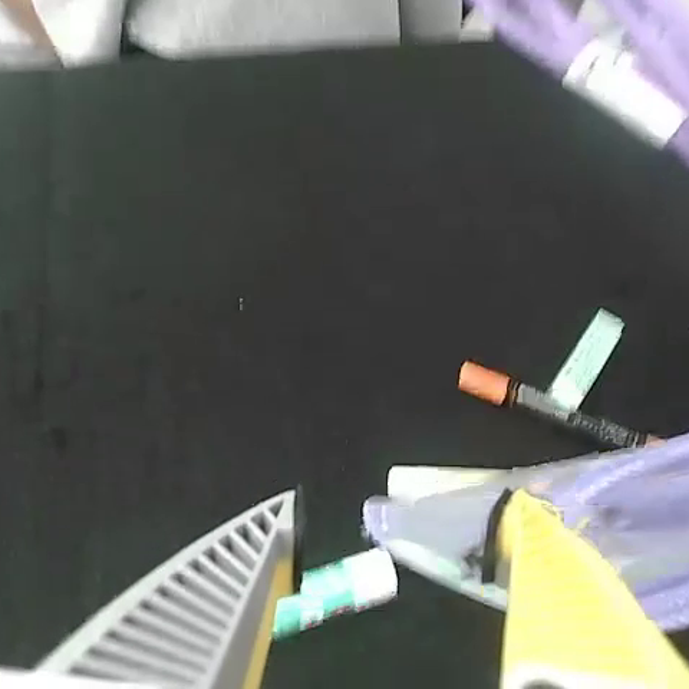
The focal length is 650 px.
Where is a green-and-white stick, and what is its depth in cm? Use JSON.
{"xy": [336, 594], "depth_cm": 30.5}
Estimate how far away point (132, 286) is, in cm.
35.7
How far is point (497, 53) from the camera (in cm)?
43.6
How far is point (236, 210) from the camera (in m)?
0.378
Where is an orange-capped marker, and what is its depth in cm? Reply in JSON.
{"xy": [541, 405], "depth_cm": 34.5}
